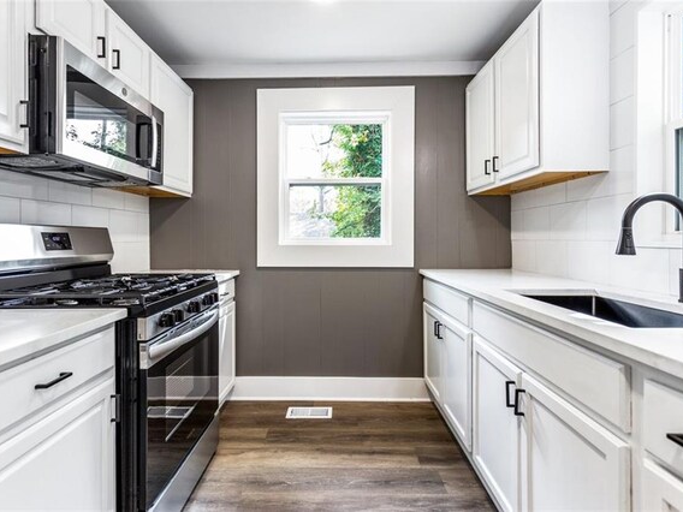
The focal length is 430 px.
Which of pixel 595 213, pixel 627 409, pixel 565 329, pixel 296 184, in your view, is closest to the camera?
pixel 627 409

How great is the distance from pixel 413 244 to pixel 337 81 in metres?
1.25

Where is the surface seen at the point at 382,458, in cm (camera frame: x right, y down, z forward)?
(21, 103, 217)

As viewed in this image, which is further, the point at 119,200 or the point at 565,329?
the point at 119,200

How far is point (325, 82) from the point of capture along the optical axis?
296cm

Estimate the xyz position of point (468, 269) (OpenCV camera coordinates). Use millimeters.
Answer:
(871, 95, 2944)

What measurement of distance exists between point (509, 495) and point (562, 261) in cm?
132

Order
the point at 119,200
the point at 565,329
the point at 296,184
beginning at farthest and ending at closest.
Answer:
the point at 296,184 → the point at 119,200 → the point at 565,329

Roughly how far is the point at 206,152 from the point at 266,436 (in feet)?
6.32

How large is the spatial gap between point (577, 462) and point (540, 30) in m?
1.80

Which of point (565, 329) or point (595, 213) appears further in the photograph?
point (595, 213)

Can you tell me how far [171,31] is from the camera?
2468 mm

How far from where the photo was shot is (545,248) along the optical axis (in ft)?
8.32

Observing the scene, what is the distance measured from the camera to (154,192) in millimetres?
2745

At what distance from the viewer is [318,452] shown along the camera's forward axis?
2.22m

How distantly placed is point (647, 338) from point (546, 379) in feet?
1.31

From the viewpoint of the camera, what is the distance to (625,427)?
0.93 m

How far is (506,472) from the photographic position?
1.54 meters

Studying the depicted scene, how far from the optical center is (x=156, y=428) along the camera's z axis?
4.73 feet

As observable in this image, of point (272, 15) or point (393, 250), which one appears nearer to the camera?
point (272, 15)

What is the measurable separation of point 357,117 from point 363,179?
17.3 inches

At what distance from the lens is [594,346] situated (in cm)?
104

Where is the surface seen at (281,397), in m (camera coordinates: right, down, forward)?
(-0.42, 0.99, 2.97)
